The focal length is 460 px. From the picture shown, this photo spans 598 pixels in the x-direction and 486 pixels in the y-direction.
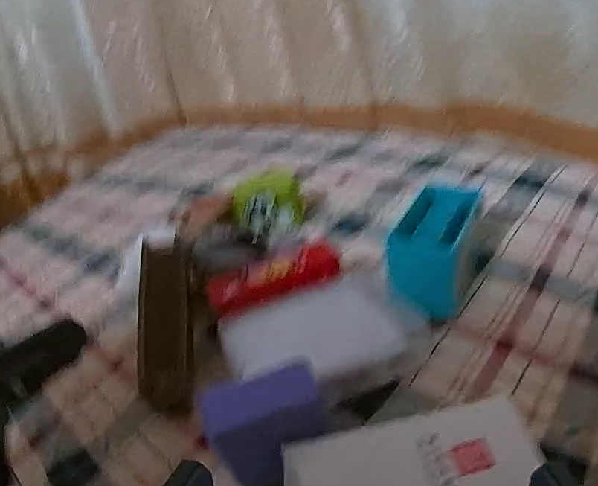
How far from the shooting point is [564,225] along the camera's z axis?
251 millimetres

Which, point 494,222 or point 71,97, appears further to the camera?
point 71,97

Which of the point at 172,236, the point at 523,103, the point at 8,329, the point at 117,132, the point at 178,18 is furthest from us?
the point at 117,132

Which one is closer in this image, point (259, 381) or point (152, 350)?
point (259, 381)

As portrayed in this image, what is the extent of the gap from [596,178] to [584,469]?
0.25m

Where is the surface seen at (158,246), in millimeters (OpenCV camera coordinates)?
(-77, 0, 242)

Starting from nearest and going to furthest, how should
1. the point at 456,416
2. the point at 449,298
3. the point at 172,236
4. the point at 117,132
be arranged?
1. the point at 456,416
2. the point at 449,298
3. the point at 172,236
4. the point at 117,132

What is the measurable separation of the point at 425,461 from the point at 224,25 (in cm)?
49.8

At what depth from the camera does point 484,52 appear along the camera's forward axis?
1.126 feet

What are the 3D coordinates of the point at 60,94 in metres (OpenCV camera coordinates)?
(-0.416, -0.275, 0.692)

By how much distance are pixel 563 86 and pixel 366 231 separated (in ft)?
0.66

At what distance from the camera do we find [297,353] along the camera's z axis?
172 mm

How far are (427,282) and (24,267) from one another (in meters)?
0.36

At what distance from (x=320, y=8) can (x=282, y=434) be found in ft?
1.26

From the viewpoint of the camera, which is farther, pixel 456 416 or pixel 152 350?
pixel 152 350

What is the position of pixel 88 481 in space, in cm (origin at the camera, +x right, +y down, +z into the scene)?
(-9.6, 9.6, 16.4)

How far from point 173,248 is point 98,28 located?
0.51 m

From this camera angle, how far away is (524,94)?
33.5 cm

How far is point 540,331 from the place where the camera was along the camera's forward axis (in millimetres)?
183

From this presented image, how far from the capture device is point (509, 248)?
0.24 metres

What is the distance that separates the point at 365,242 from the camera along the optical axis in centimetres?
27.3

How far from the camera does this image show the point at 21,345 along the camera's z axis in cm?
12.8

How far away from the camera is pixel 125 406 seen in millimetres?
198
